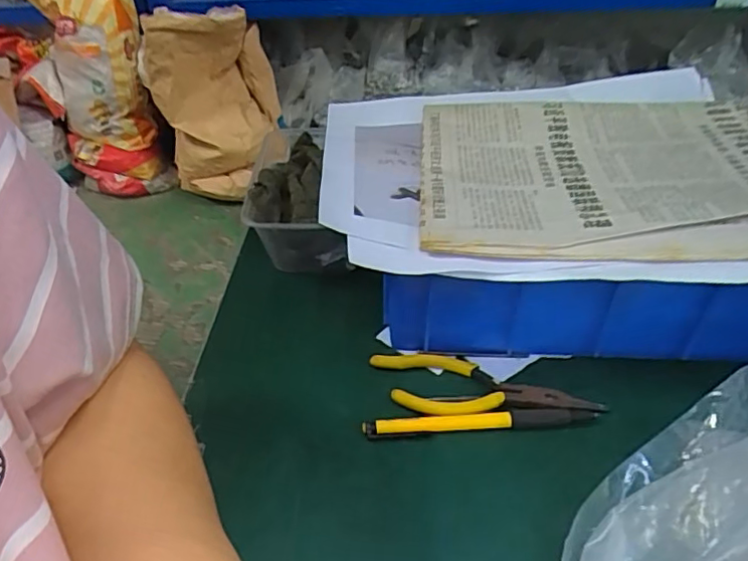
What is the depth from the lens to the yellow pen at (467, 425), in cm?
36.3
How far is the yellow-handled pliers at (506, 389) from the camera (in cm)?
37.7
